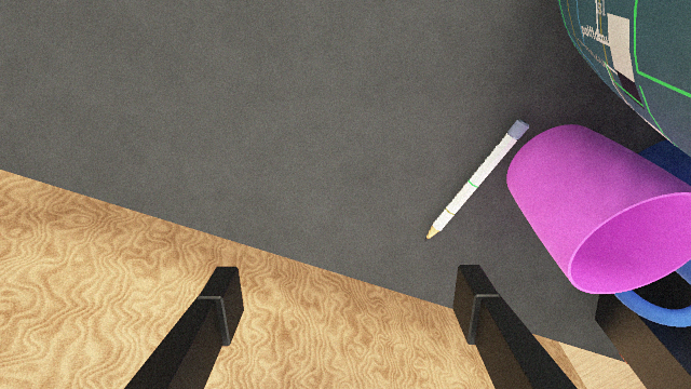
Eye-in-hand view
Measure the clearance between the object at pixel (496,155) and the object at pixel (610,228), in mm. About 11 millimetres
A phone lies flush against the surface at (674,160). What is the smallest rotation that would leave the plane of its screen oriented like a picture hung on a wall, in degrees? About 0°
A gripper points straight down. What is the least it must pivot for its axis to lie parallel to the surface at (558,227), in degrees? About 1°
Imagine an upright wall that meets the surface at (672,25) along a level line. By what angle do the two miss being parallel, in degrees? About 3°
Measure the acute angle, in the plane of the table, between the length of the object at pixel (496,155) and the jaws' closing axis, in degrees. About 63°
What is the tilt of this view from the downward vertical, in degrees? About 37°
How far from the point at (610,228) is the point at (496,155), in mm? About 88 millimetres
